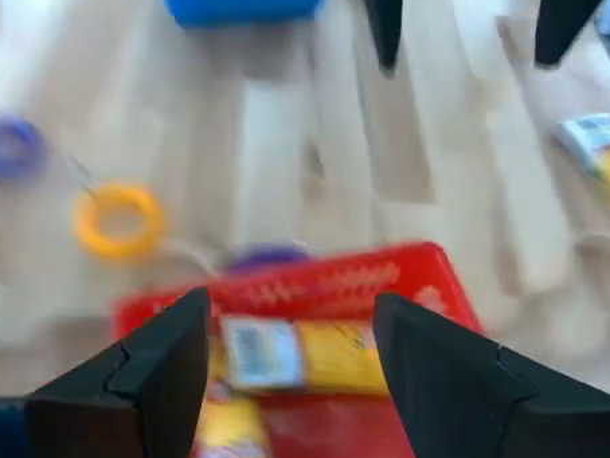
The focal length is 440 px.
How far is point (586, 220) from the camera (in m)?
0.285
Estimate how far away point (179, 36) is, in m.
0.362
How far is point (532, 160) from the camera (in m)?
0.309
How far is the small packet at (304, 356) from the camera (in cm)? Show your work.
Real size ≈ 3.1 cm
Endpoints: (304, 387), (305, 321)
Size in the image = √((305 − 304)² + (387 − 321)²) = 66 px
Distance from the camera = focal length × real size / size in the image = 440 × 3.1 / 66 = 20.7 cm
